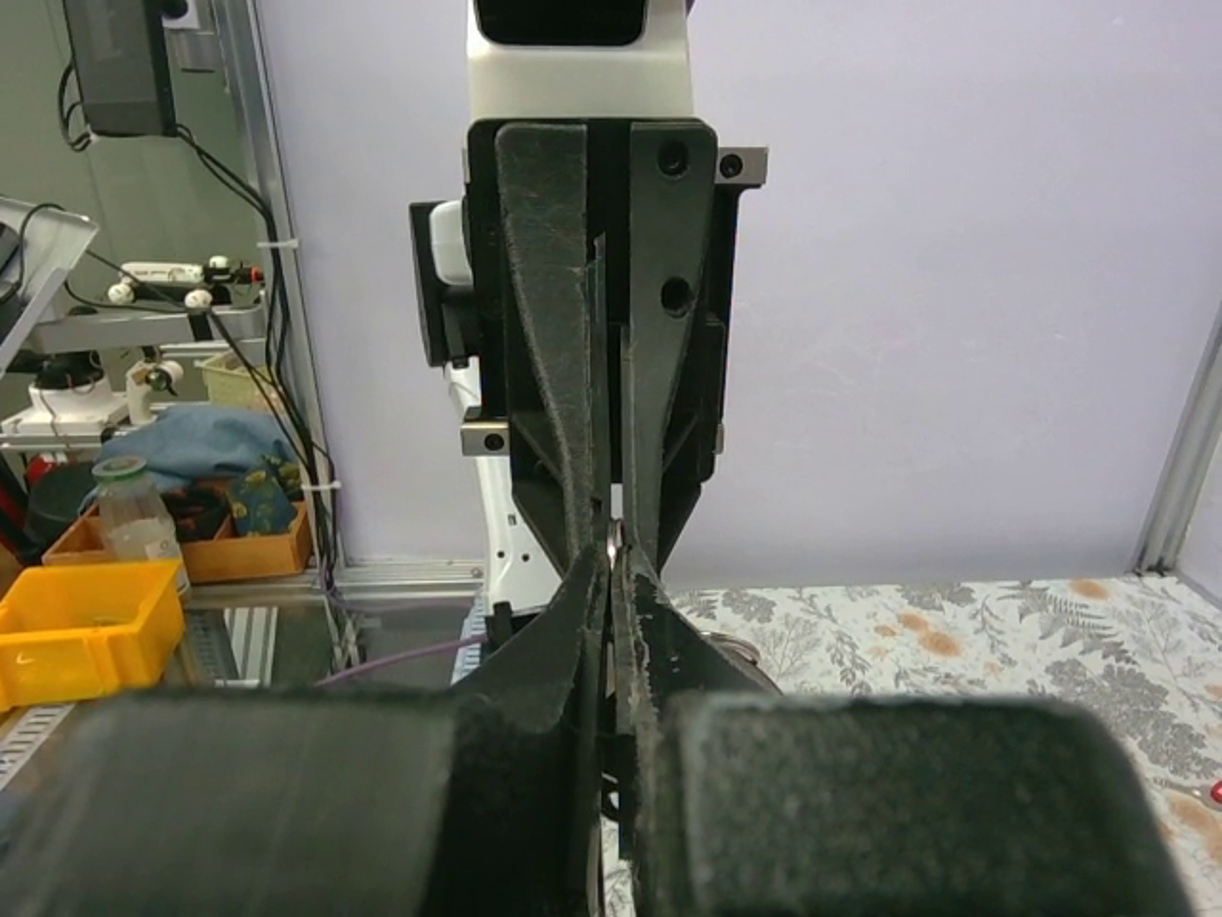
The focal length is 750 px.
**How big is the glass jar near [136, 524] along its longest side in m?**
0.107m

